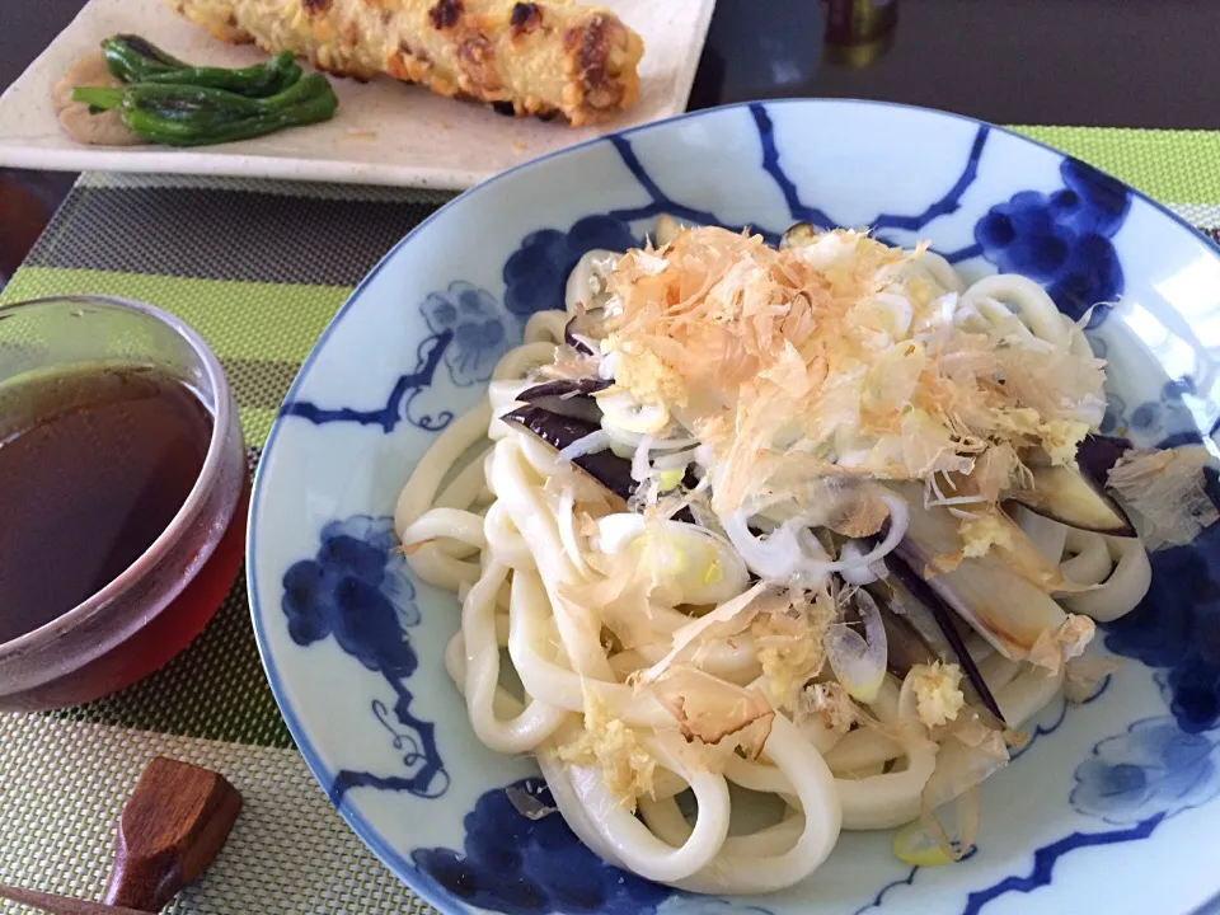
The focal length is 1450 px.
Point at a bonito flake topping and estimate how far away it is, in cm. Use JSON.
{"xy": [836, 365], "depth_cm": 29.4}
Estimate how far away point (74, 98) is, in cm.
44.8
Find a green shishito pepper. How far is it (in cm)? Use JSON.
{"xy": [210, 109], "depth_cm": 44.2}
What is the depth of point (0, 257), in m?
0.439
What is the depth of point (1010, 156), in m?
0.350
